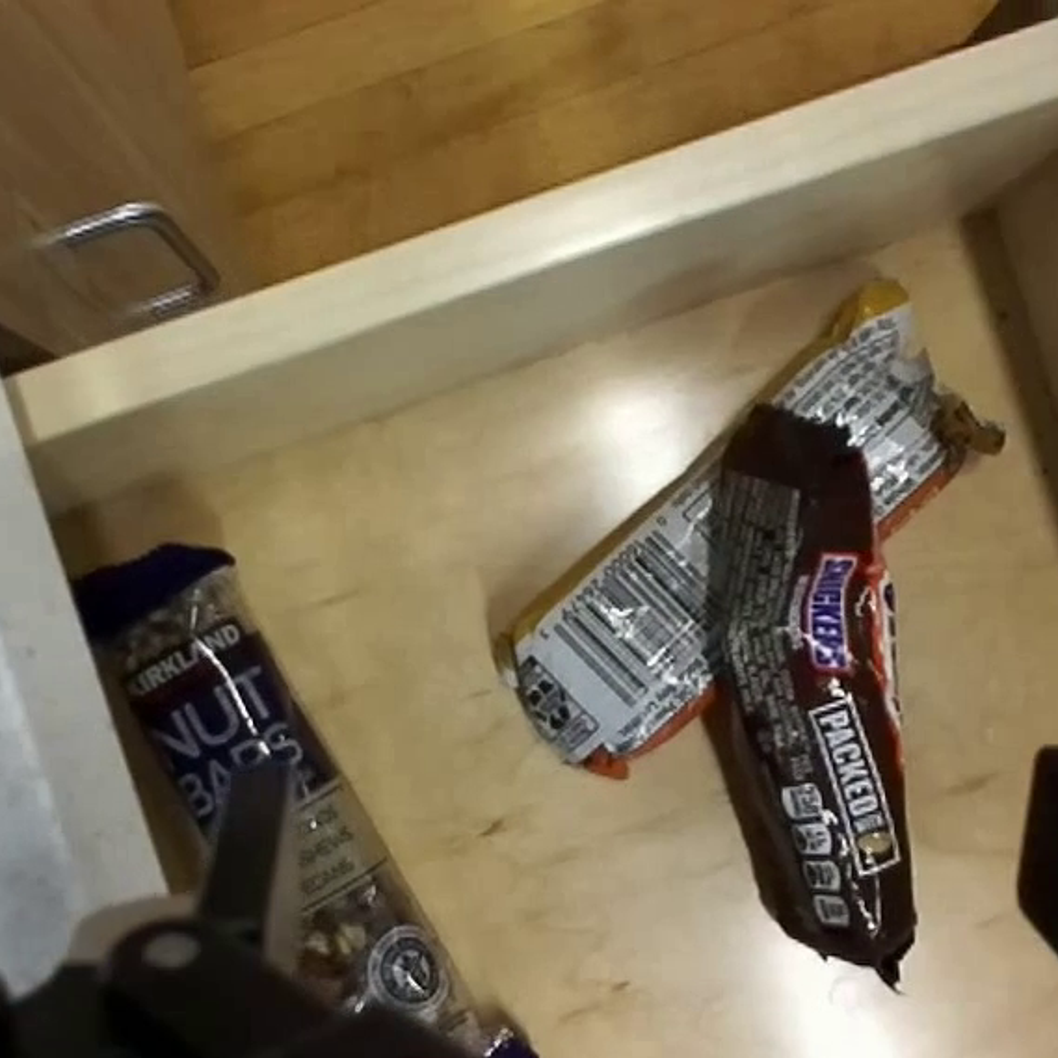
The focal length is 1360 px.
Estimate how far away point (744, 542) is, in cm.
27.8
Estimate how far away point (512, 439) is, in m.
0.326
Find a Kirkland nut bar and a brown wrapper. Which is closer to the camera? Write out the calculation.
Kirkland nut bar: at (183, 648), depth ~ 31.5 cm
Brown wrapper: at (804, 582), depth ~ 27.5 cm
Depths: 27.5 < 31.5
Answer: brown wrapper
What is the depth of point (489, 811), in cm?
32.7
